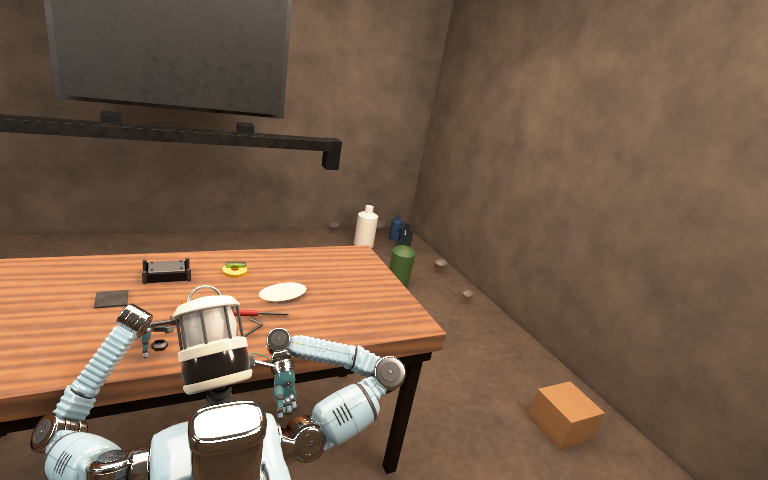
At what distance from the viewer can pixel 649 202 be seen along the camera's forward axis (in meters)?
2.506

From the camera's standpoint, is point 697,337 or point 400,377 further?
point 697,337

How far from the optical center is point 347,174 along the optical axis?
14.412 ft

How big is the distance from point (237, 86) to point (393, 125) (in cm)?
178.7

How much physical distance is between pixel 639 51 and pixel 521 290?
5.703 ft

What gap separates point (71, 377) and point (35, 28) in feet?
9.455

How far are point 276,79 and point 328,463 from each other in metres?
2.339

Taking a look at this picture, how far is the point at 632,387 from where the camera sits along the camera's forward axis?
2.630m

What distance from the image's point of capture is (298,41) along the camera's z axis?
369.8cm

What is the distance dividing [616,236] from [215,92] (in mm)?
2639

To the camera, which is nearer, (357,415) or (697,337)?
(357,415)

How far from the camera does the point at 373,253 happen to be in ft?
7.598

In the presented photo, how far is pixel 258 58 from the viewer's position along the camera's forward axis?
290.6 cm

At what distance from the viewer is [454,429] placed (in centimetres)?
238.3

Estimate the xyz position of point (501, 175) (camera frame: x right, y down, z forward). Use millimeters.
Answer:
(933, -512, 3586)

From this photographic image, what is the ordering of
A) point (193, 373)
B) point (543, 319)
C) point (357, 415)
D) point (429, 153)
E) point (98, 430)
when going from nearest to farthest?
point (193, 373)
point (357, 415)
point (98, 430)
point (543, 319)
point (429, 153)

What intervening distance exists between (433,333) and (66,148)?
3.189 meters

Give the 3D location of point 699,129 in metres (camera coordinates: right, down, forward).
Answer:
(1.582, -0.554, 2.263)

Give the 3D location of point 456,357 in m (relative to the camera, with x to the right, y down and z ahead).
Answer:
(0.475, 0.770, 2.958)

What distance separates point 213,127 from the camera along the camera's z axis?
3.710 meters

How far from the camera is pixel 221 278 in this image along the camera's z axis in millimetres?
1855

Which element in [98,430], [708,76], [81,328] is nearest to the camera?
[81,328]
